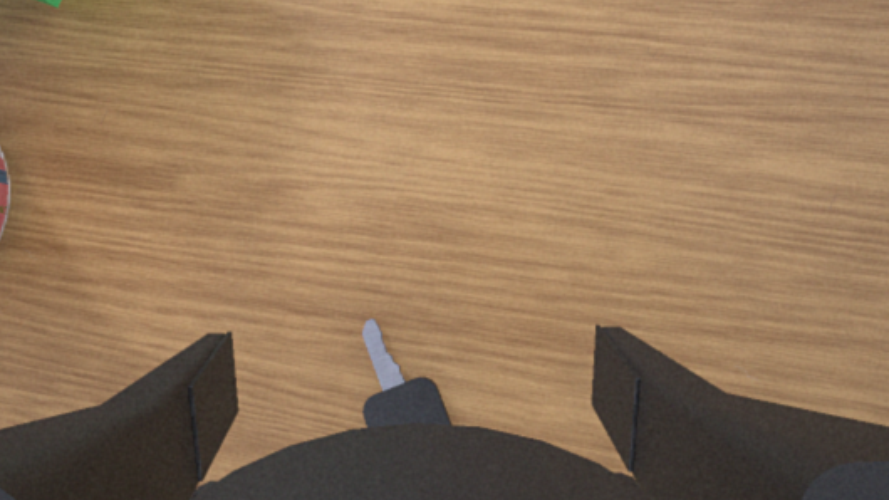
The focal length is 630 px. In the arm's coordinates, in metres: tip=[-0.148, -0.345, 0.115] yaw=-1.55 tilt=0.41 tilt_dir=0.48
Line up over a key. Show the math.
Key: pixel (398, 390)
Where the gripper would land: (451, 350)
Error right in the picture ≈ -0.015 m
Error up in the picture ≈ -0.011 m
Picture right, in the arm's axes = (cos(yaw), sin(yaw)) = (cos(-1.55), sin(-1.55)) = (0.021, -1.000)
Picture up, in the arm's axes = (-sin(yaw), cos(yaw)) = (1.000, 0.021)
Move = error right · picture right + error up · picture up = -0.015 · (0.021, -1.000) + (-0.011) · (1.000, 0.021) = (-0.011, 0.015) m
New position = tip + move = (-0.148, -0.345) + (-0.011, 0.015) = (-0.159, -0.330) m
Length of the move = √((-0.011)² + 0.015²) = 0.019 m
Lined up before moving (within 0.02 m)? 0.019 < 0.02, so yes
